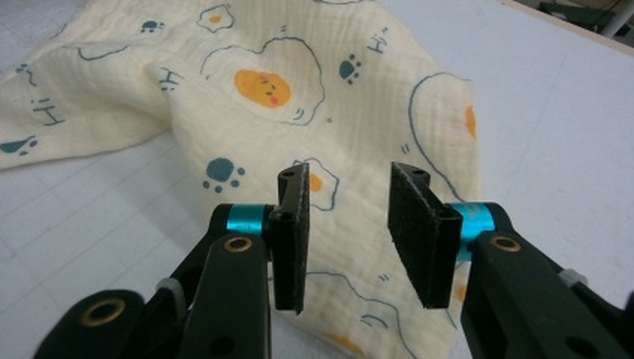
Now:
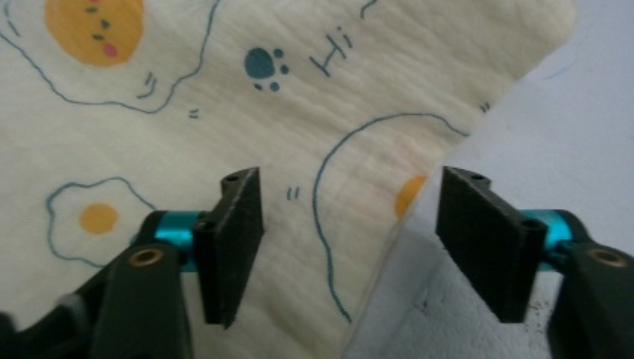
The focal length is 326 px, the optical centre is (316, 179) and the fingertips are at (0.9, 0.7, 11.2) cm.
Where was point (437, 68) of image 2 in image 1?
[331, 80]
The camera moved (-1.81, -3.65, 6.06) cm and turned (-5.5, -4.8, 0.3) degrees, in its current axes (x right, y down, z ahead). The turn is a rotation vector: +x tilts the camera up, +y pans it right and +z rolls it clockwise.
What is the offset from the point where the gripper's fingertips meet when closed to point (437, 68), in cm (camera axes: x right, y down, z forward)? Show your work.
Same point in image 1: (331, 80)
Lens distortion: small
Corrected for the turn = (331, 80) rotated by (5.5, 4.8, -0.3) degrees = (359, 44)
Shift in x = 359 - 437 = -78 px
Pixels from centre = 359 - 316 = 43 px
Depth = (focal length * move right - pixels from centre * move ahead) / shift = (326 * (-1.81) - 43 * 6.06) / (-78) = (-590.06 - 260.58) / (-78) = -850.64 / (-78) = 10.9 cm
Right of the camera = (x - centre x) * depth / focal length = (437 - 316) * 10.9 / 326 = 4.0 cm
Down from the camera = (y - centre y) * depth / focal length = (68 - 179) * 10.9 / 326 = -3.7 cm
Offset = (right, down, depth) - fingertips = (4.0, -3.7, 10.9) - (0.9, 0.7, 11.2) = (3.1, -4.4, -0.3) cm
Would the fingertips close on that exact spot? no
